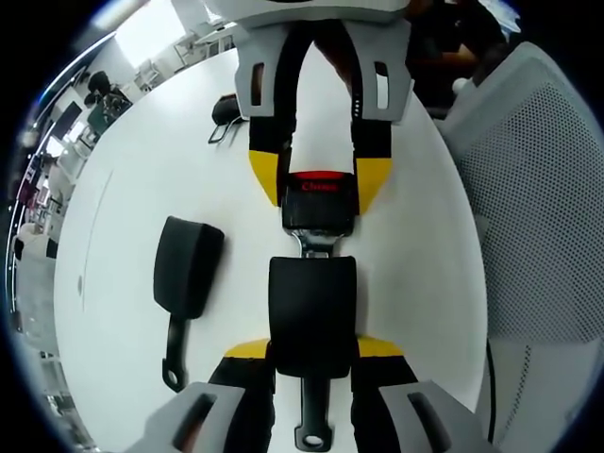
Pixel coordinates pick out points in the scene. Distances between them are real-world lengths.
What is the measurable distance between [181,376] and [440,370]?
0.709ft

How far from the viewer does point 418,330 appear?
11.5 cm

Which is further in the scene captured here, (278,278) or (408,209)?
(408,209)

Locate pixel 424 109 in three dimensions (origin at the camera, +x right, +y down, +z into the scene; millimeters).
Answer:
(135, -155, 172)

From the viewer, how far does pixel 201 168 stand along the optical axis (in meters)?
0.179

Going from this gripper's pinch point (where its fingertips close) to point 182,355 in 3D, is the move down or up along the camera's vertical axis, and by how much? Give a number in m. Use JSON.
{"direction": "down", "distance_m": 0.043}

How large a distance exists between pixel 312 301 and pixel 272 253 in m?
0.055

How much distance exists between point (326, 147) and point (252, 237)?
10.1cm

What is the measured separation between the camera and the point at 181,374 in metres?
0.120

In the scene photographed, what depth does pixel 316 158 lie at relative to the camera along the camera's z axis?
0.536 ft

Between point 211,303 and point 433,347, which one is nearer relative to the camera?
point 433,347

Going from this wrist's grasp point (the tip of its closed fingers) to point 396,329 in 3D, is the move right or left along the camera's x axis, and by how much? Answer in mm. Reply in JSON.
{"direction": "right", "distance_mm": 55}

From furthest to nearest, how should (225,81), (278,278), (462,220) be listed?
(225,81), (462,220), (278,278)

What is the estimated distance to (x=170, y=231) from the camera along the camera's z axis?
0.426 feet

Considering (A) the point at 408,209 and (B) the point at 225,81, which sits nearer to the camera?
(A) the point at 408,209

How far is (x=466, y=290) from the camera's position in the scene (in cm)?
11.7

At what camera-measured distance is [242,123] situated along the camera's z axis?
19.2cm

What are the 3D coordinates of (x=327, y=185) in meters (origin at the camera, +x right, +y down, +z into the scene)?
(0.012, -0.037, 0.131)

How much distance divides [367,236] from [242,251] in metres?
0.094

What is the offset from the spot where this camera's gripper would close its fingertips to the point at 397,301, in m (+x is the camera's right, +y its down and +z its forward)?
(0.056, -0.016, 0.008)

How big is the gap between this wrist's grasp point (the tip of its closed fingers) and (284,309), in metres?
0.030

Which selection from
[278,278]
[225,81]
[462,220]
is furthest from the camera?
[225,81]

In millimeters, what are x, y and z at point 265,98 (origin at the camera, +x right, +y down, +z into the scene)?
(-26, -82, 93)

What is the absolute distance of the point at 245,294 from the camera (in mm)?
137

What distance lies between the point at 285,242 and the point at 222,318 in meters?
0.077

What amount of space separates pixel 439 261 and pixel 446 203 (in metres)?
0.052

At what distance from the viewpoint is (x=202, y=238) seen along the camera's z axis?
12.9cm
